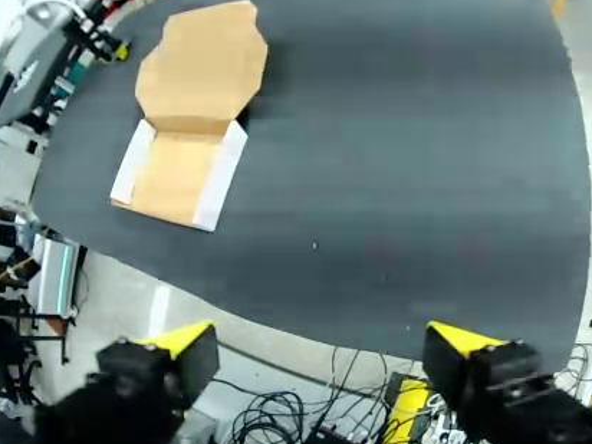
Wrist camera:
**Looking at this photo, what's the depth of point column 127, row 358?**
6.8 centimetres

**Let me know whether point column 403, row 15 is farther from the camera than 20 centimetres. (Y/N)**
Y

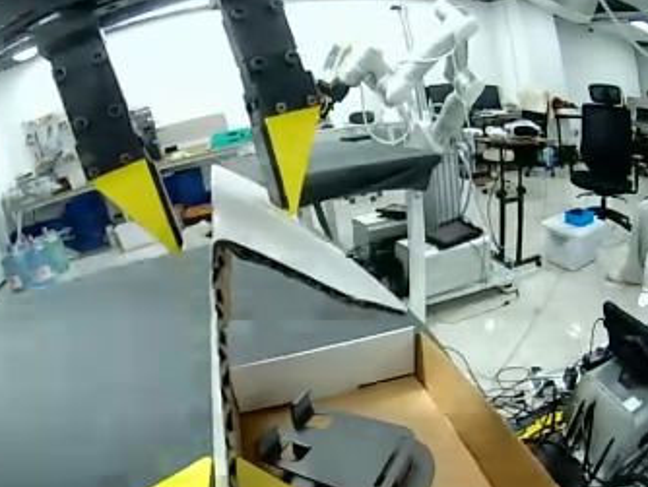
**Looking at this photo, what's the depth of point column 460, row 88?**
163.4 centimetres

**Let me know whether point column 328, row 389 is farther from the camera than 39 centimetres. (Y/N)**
N

